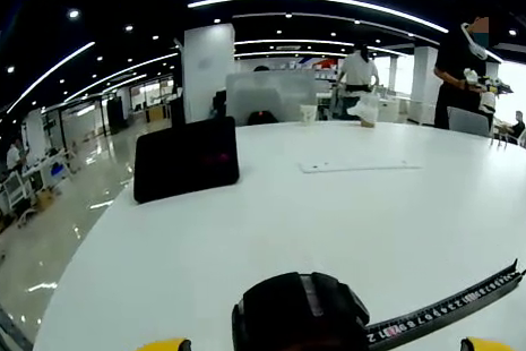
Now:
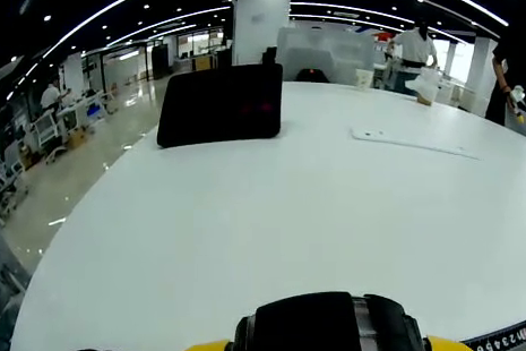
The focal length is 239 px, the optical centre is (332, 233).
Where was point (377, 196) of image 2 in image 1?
[327, 218]
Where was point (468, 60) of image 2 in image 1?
[410, 72]
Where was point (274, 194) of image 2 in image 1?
[242, 230]
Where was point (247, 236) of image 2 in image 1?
[226, 265]
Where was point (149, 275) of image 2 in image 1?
[152, 308]
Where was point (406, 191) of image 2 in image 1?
[352, 209]
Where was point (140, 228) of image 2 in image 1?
[136, 272]
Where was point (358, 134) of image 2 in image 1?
[306, 168]
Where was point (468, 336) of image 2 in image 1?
[417, 309]
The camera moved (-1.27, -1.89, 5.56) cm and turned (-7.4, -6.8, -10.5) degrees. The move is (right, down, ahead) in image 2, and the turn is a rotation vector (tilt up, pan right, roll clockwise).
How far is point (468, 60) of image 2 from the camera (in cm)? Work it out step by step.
Same point in image 1: (410, 72)
Lens distortion: too large to triangulate
Depth: about 416.7 cm
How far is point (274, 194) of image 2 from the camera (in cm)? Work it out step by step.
Same point in image 1: (242, 230)
Lens distortion: small
With the camera's turn undone = (242, 230) rotated by (7.4, 6.8, 10.5) degrees = (277, 186)
Shift in y = 186 - 194 = -8 px, too small to triangulate
Depth: about 26.2 cm
